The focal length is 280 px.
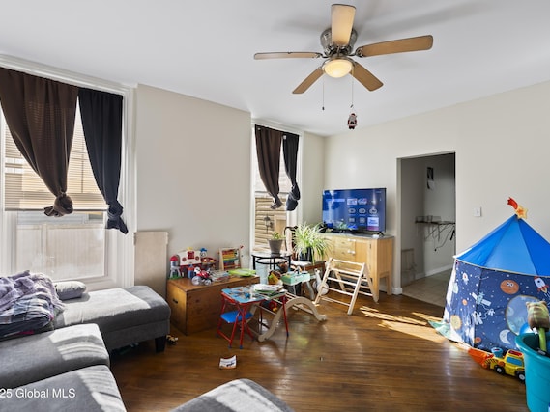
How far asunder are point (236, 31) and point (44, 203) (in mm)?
2322

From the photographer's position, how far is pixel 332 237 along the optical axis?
4305 millimetres

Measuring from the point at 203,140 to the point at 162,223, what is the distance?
112 cm

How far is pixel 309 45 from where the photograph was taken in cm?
221

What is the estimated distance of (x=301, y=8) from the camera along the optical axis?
1781 mm

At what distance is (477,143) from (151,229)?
3.89m

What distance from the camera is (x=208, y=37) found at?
83.6 inches

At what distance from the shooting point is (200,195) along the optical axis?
346cm

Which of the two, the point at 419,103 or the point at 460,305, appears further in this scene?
the point at 419,103

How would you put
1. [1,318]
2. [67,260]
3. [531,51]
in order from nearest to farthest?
[1,318] → [531,51] → [67,260]

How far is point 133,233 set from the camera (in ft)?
9.93

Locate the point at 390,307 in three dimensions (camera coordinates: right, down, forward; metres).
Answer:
(1.49, 1.31, 3.52)

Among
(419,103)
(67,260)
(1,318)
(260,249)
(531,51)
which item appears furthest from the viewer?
(260,249)

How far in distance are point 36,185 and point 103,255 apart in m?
0.88

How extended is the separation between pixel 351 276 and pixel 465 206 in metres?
1.83

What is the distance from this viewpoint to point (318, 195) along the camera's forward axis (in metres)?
4.97

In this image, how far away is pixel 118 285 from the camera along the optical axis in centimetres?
300

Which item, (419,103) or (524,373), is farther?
(419,103)

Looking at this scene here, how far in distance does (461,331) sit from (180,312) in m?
2.73

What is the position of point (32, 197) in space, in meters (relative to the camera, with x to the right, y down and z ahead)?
(-2.20, -0.08, 2.62)

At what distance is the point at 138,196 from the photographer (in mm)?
3033

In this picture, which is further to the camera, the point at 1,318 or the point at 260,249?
the point at 260,249

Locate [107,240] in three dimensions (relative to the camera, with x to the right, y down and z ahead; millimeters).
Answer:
(-1763, 368, 3015)
